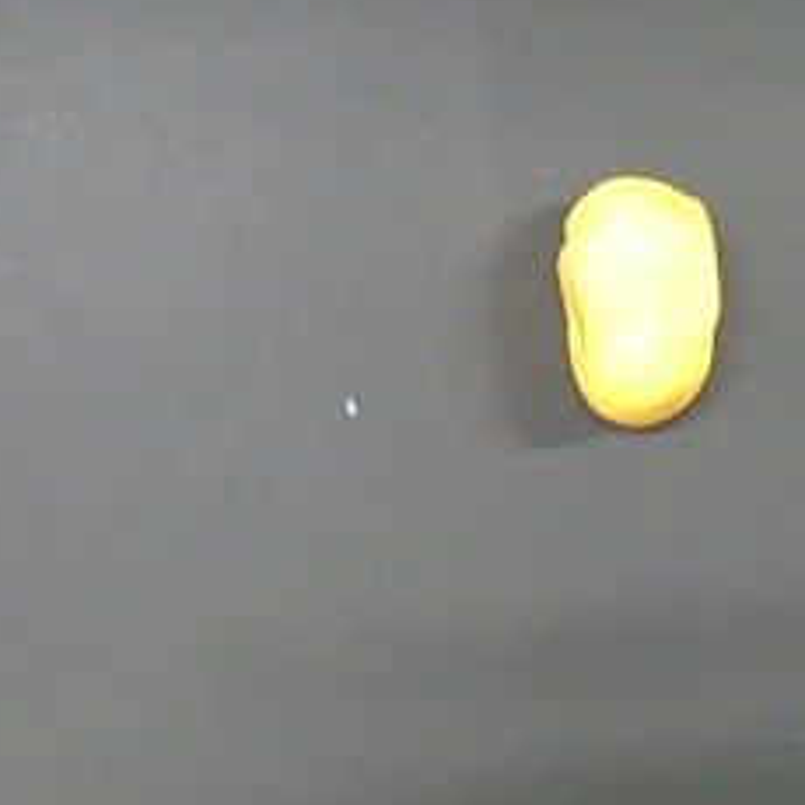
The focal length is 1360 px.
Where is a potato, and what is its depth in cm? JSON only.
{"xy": [642, 306], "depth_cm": 49.7}
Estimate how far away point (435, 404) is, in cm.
55.6
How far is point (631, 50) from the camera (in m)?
0.531
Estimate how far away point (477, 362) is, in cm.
55.3
